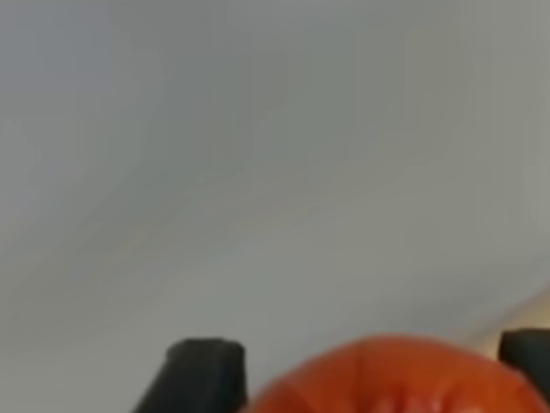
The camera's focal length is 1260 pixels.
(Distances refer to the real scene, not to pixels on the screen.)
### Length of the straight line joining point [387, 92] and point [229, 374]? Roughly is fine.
That's roughly 38 centimetres.

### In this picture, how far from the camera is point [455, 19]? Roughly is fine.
Maybe 47 centimetres.

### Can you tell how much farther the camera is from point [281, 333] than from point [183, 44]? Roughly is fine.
Roughly 12 centimetres farther from the camera.

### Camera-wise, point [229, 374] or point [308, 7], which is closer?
Point [229, 374] is closer.

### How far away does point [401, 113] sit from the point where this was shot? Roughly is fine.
49 centimetres from the camera.

